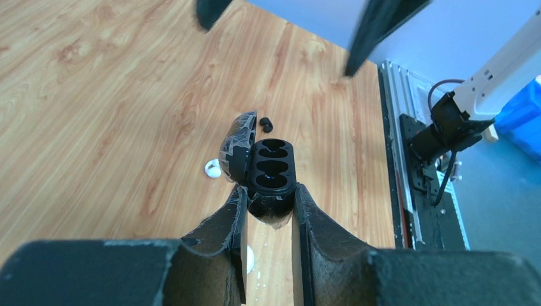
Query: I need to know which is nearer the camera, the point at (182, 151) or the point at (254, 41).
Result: Between the point at (182, 151) and the point at (254, 41), the lens is nearest to the point at (182, 151).
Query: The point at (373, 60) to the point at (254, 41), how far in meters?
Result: The 3D distance between the point at (373, 60) and the point at (254, 41) comes to 0.375 m.
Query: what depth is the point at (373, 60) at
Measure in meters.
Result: In camera coordinates, the point at (373, 60) has a depth of 0.772 m.
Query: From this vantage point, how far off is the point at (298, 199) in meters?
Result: The scene depth at the point at (298, 199) is 0.117 m.
